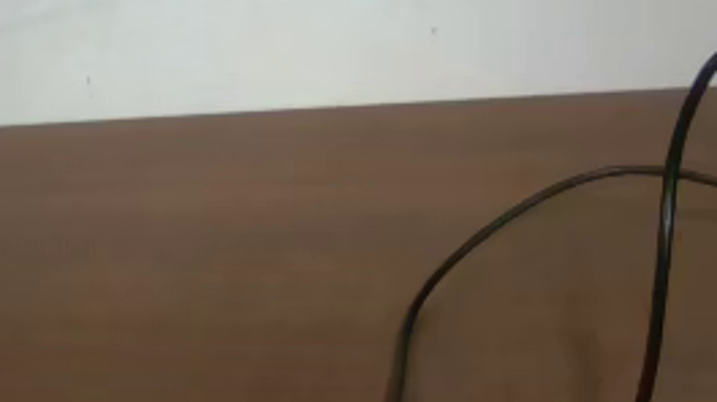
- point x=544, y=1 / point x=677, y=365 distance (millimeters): 285
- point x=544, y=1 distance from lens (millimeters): 587
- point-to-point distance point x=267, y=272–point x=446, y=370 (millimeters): 122
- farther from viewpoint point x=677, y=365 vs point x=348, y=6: point x=348, y=6
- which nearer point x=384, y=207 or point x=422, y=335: point x=422, y=335
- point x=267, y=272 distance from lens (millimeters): 464
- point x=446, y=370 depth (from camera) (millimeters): 382
